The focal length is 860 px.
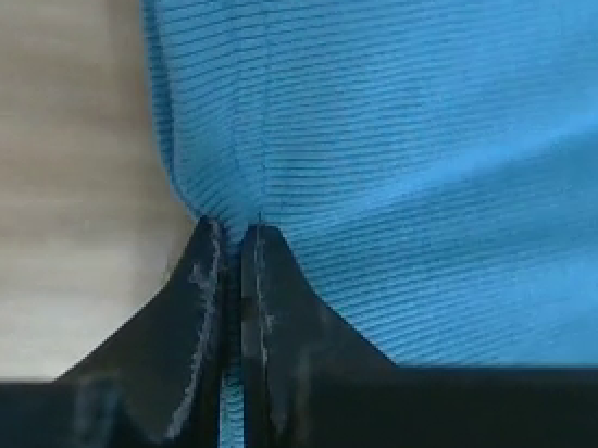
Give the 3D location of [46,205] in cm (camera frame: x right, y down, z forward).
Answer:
(-4.4, -0.3, 14.8)

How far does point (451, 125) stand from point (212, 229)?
0.05 meters

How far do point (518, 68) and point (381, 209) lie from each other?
0.04 meters

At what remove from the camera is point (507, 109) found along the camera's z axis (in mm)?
162

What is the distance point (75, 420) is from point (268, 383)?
0.05 meters

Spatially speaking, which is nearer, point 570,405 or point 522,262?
point 570,405

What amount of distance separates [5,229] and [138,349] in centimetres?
6.8

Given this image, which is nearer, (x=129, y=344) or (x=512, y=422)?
(x=512, y=422)

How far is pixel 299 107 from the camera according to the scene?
5.91 inches

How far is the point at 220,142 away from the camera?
147mm

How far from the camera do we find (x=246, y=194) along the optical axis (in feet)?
0.50

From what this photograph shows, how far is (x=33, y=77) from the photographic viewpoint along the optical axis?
13.7cm

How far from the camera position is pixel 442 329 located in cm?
17.8

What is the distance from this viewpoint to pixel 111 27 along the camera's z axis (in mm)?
137

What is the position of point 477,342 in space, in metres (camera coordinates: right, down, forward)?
(0.037, 0.024, 0.182)

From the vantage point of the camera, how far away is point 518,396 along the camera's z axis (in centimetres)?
3.5

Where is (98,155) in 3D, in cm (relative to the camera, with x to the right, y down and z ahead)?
(-3.5, -1.2, 14.7)

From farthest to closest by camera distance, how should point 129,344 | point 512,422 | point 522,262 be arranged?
point 522,262 → point 129,344 → point 512,422

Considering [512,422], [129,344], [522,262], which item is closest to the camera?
[512,422]

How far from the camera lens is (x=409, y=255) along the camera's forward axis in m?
0.17

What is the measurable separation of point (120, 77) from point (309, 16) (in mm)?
34

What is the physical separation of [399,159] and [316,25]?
0.03 m
